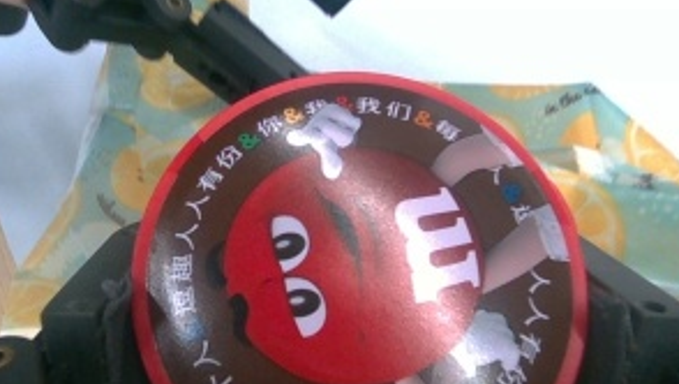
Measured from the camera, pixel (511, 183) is 8.4 centimeters away.
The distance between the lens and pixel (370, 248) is 8.0 centimeters.
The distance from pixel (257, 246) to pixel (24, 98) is 29.6 centimeters.
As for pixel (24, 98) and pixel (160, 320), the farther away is pixel (24, 98).
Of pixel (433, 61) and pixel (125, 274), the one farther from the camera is pixel (433, 61).
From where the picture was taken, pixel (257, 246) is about 7.8 centimeters away.
